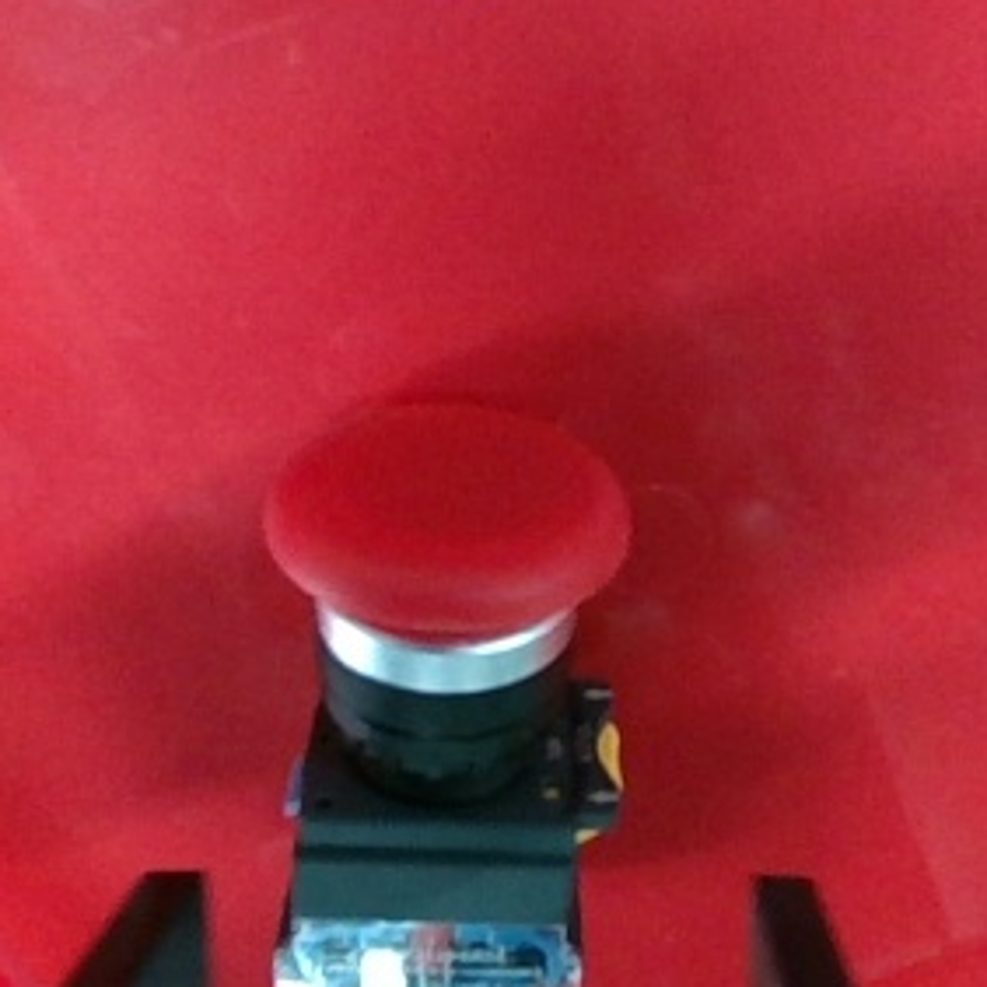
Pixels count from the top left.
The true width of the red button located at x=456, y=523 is 38 mm.
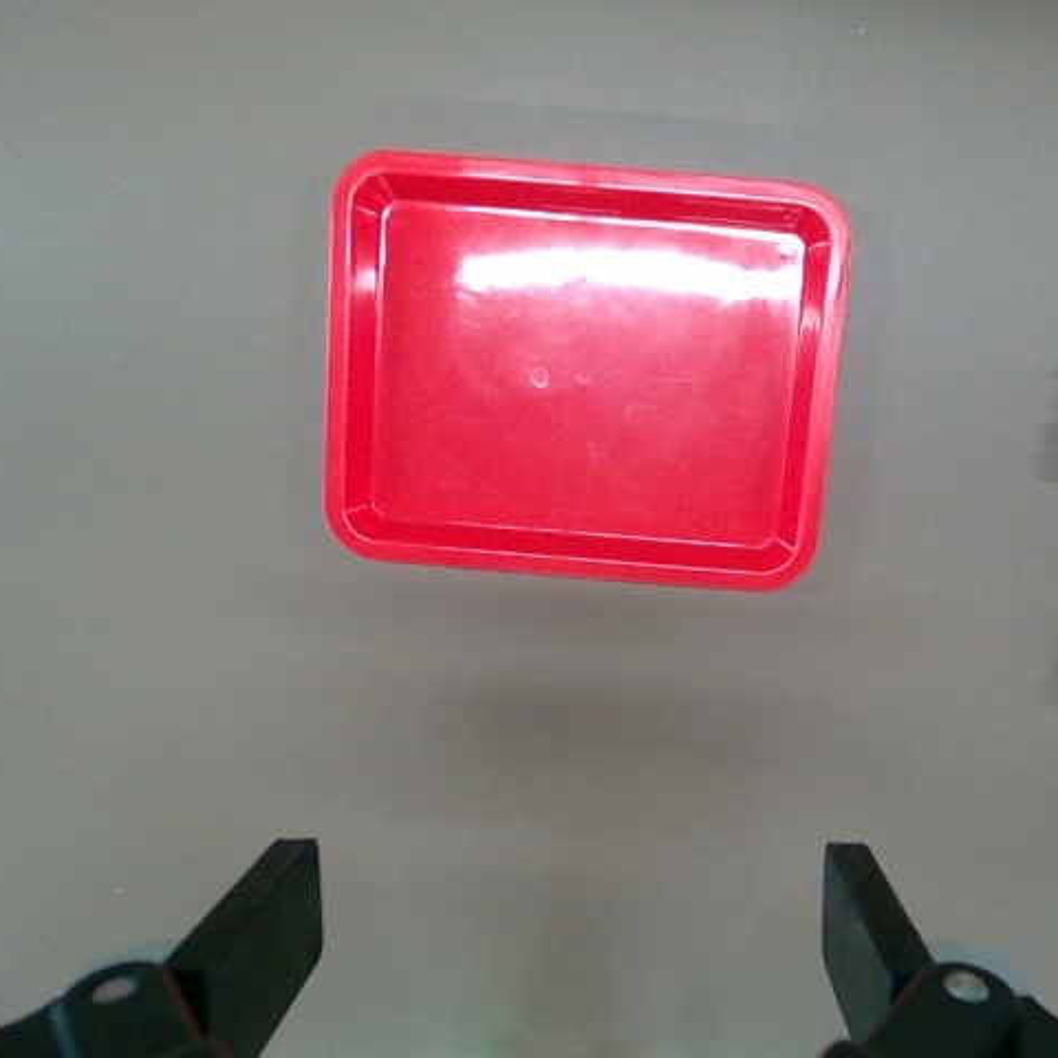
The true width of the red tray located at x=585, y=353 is 329 mm.
